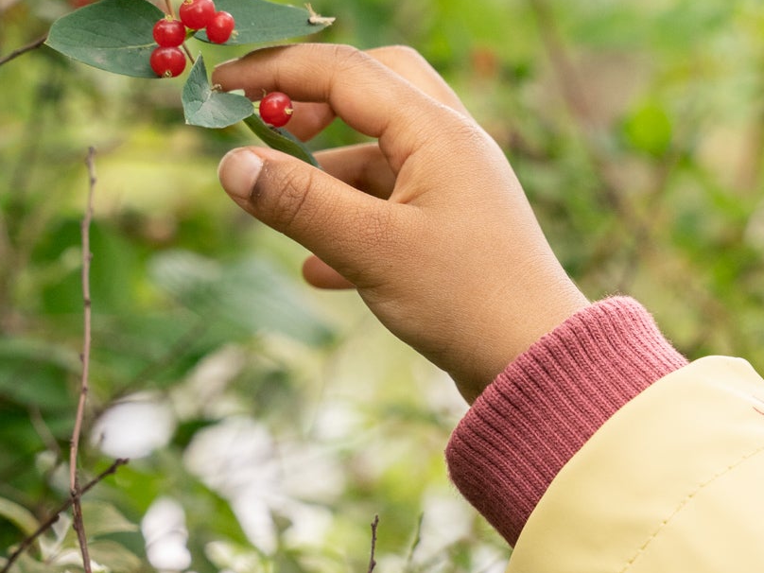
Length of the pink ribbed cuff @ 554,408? 7.5cm
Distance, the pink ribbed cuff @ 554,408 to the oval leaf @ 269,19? 13.3cm
